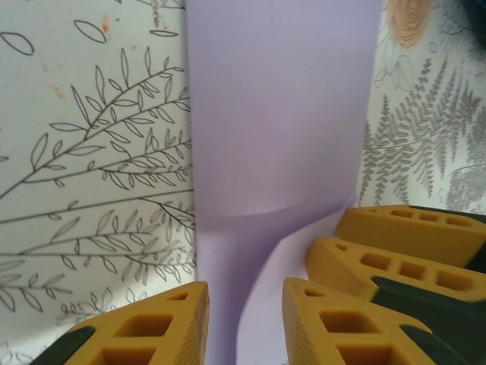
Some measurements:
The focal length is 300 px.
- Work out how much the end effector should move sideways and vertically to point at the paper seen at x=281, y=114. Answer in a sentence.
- In the wrist camera view, aligning the jaws with the paper seen at x=281, y=114 takes a move of 0.014 metres to the right and 0.046 metres up.
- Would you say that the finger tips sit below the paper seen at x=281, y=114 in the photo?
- Yes.
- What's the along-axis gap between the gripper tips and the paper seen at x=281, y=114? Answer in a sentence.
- The forward distance from the fingertips along the gripper's axis to the paper seen at x=281, y=114 is 0.047 metres.
